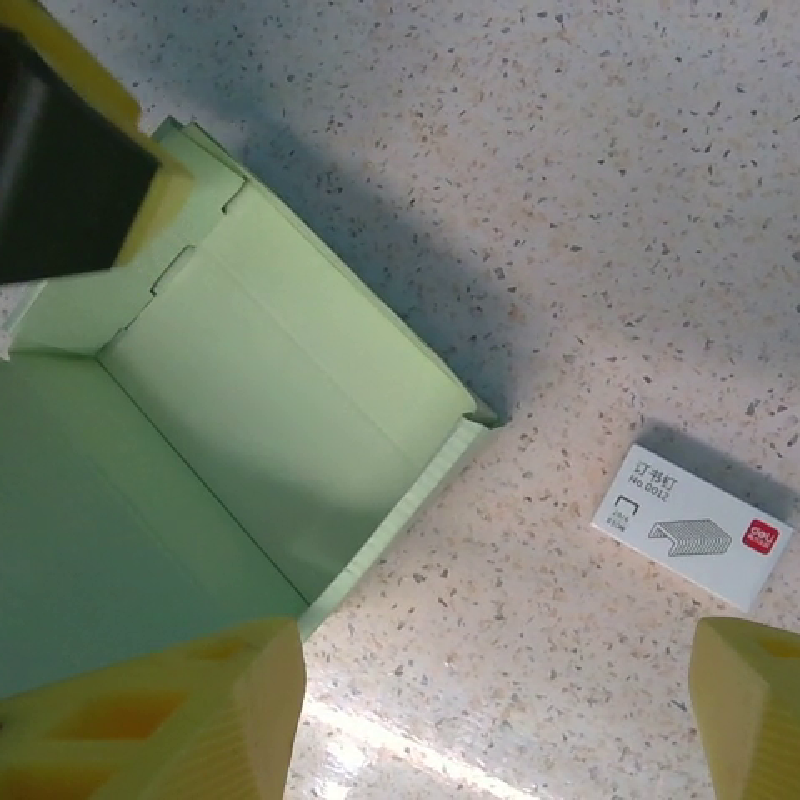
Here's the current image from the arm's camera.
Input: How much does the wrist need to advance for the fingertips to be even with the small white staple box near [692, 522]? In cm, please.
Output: About 9.7 centimeters
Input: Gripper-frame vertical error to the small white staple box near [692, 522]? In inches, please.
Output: 1.9 inches down
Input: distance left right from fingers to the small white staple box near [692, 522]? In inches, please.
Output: 2.4 inches right
